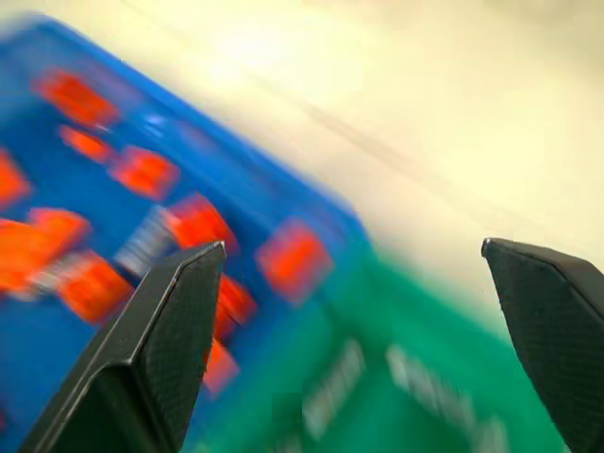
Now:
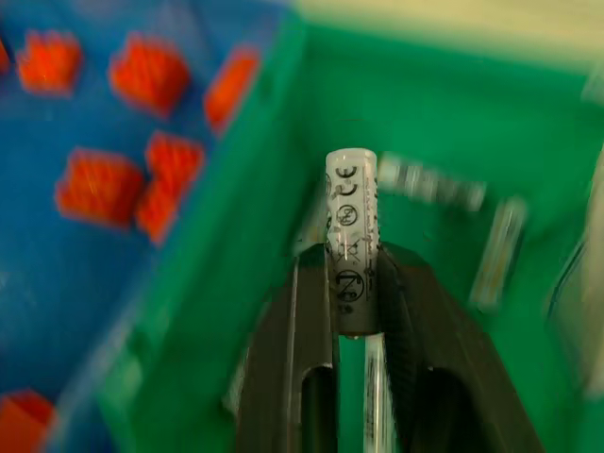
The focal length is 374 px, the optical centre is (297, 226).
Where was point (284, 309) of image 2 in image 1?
on the gripper
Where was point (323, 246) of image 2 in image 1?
on the gripper
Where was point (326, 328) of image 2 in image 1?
on the gripper
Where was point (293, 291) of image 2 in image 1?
on the gripper
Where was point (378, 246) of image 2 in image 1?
on the gripper
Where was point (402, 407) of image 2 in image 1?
on the gripper
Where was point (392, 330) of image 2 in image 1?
on the gripper
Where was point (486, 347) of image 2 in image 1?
on the gripper
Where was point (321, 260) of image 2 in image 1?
on the gripper
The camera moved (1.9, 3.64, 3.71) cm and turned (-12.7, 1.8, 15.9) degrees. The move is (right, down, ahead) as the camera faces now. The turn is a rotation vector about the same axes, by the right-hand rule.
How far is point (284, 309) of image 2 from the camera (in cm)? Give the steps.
Match in image 1: it moves with the camera, so can't triangulate
Depth ≈ 6.9 cm
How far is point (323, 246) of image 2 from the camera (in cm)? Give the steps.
Match in image 1: it moves with the camera, so can't triangulate
Depth ≈ 9.1 cm
